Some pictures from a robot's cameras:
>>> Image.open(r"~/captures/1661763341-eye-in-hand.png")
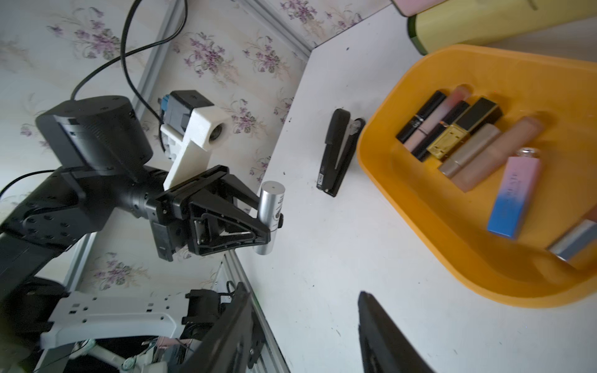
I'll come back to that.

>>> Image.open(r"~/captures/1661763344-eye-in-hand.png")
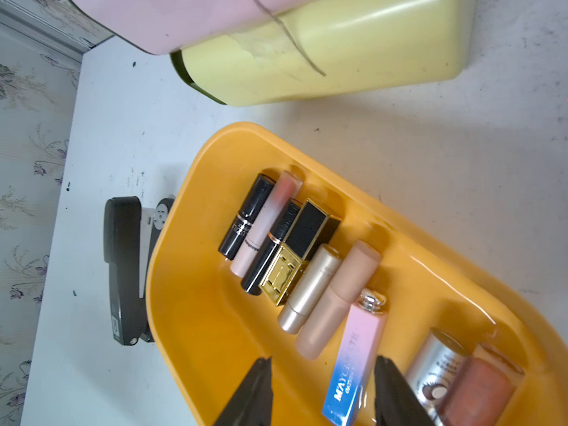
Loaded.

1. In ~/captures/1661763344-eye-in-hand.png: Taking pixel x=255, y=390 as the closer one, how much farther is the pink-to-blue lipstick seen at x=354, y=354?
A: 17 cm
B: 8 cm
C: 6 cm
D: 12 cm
B
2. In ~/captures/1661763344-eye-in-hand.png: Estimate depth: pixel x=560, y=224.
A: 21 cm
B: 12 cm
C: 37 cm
B
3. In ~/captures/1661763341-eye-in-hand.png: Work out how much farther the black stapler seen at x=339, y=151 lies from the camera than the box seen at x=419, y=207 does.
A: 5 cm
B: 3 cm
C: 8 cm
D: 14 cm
D
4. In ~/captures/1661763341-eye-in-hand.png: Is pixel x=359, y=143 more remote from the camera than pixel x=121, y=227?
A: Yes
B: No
B
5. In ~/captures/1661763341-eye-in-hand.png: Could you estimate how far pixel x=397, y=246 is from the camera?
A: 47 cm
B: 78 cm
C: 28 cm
C
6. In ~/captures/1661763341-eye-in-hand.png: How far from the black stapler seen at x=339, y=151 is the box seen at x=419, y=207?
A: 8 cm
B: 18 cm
B
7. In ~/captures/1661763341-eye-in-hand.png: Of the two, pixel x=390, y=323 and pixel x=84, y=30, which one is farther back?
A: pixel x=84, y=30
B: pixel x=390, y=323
A
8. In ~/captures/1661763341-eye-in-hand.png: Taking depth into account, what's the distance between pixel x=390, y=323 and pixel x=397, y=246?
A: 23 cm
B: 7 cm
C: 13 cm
A
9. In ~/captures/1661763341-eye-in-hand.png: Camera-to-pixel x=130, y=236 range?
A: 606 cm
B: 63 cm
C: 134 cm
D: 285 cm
B
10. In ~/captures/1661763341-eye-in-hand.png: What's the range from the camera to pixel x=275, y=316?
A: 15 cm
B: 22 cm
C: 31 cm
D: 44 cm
D
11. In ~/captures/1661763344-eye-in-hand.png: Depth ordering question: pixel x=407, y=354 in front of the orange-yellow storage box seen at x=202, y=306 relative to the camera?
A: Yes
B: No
A
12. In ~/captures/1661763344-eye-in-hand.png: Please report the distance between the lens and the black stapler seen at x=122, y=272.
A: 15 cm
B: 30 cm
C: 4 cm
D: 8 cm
B
